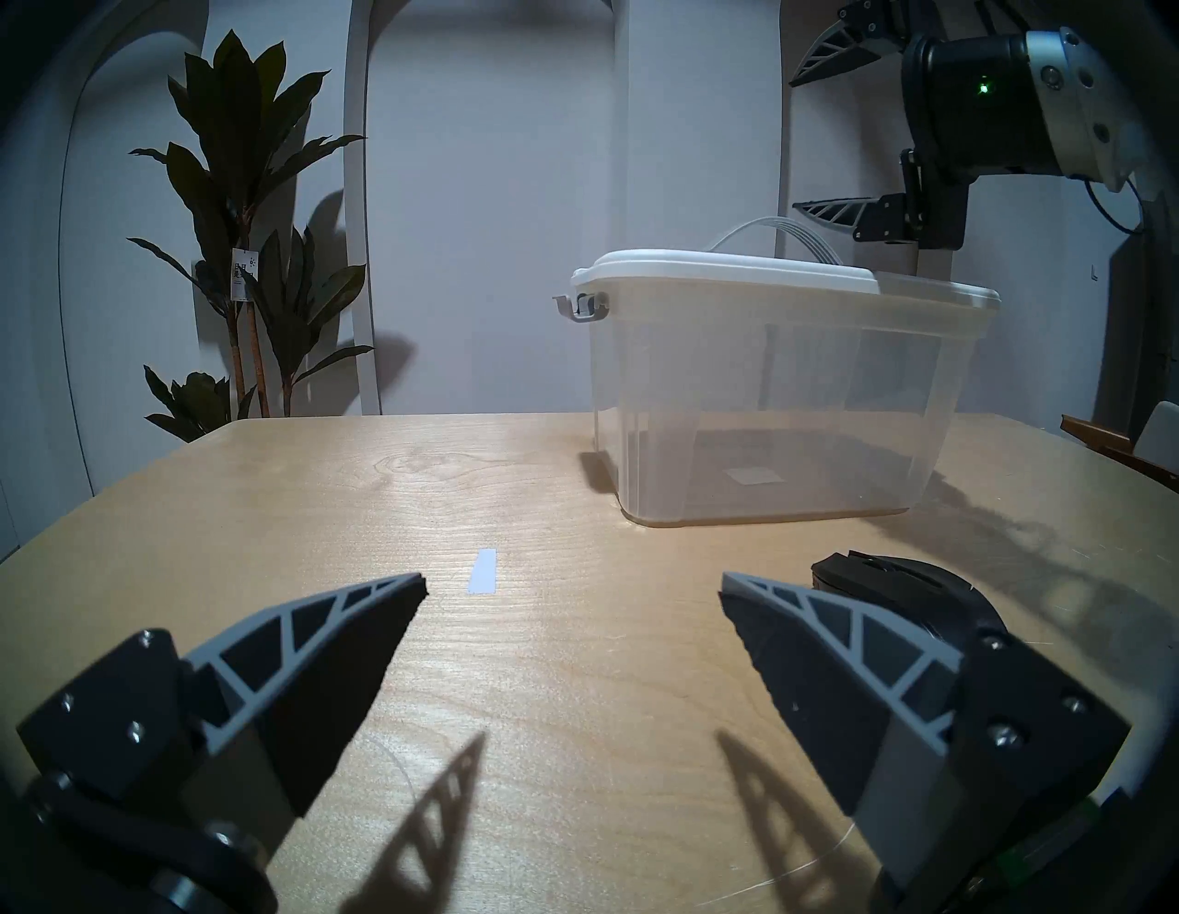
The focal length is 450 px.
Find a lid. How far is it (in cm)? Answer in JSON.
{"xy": [620, 265], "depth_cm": 23.8}
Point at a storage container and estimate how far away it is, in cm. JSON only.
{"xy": [763, 388], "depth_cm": 27.1}
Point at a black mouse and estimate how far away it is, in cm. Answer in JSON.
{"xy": [919, 591], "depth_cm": 17.1}
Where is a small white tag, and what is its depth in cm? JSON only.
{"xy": [743, 474], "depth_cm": 29.6}
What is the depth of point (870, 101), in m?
1.45
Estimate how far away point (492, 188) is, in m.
1.37
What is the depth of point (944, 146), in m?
0.17
